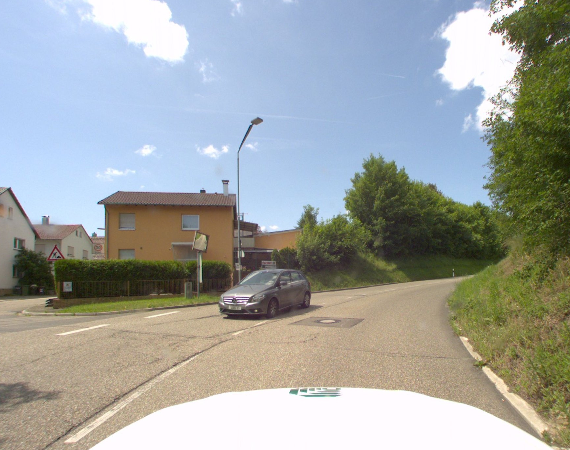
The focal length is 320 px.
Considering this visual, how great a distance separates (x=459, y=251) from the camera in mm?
49041

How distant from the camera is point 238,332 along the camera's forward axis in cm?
728

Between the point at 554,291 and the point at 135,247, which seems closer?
the point at 554,291

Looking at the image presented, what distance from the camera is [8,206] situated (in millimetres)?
34272

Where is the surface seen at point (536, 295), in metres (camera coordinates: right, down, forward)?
(4.20, 1.14, 4.86)

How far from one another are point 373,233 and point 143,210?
78.8 feet

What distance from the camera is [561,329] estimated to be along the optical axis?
3248 millimetres

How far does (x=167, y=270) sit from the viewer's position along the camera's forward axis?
56.8 feet

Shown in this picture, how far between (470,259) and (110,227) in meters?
52.0

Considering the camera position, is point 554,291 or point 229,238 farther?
point 229,238

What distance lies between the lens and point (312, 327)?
25.4 ft

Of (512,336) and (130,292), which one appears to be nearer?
(512,336)

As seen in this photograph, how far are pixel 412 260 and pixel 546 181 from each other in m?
35.4

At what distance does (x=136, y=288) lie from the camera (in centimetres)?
1638

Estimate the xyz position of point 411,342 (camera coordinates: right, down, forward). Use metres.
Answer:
(2.48, 2.26, 5.80)

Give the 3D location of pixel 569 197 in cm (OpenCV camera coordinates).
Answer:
(430, -42, 455)

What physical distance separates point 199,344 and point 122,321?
4832mm

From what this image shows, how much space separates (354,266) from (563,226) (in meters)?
24.2

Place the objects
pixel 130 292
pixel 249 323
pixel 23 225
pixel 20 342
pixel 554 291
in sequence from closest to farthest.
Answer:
pixel 554 291 → pixel 20 342 → pixel 249 323 → pixel 130 292 → pixel 23 225

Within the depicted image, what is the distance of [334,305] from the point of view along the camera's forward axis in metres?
12.6

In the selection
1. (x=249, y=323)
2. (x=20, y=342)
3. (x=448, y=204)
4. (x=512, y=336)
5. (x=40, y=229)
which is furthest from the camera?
(x=448, y=204)

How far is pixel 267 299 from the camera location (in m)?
9.88

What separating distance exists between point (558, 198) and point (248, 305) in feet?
26.4
